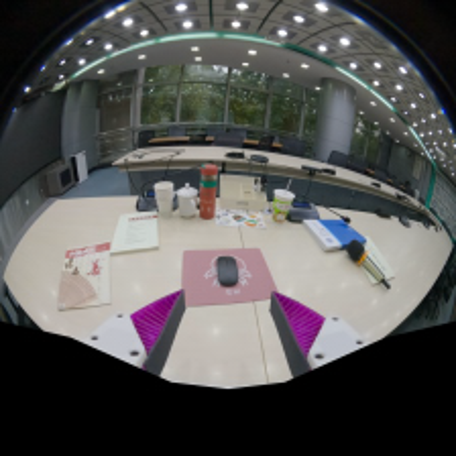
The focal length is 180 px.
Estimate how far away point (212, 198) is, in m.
0.701
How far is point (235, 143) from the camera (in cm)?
282.7
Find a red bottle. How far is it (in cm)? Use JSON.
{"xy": [208, 188], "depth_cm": 67.2}
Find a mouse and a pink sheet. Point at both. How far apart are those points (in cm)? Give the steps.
Mouse: at (226, 267), depth ≈ 50.4 cm
Pink sheet: at (200, 281), depth ≈ 47.0 cm
Difference in the image plane ≈ 8.0 cm
Depth difference = 50.4 − 47.0 = 3.4 cm
Total distance = √(difference in the image plane² + depth difference²) = √(8.0² + 3.4²) = 8.7 cm
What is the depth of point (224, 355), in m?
0.304
